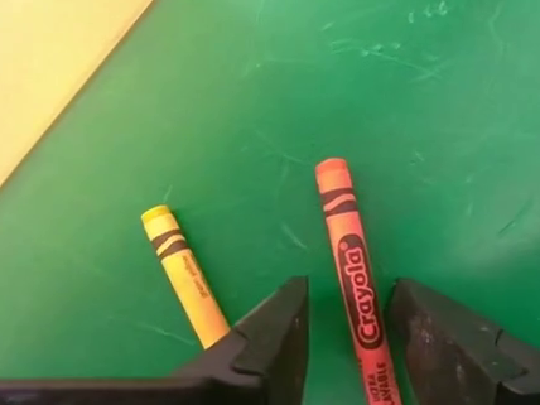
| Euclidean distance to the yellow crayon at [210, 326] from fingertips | 4 centimetres |
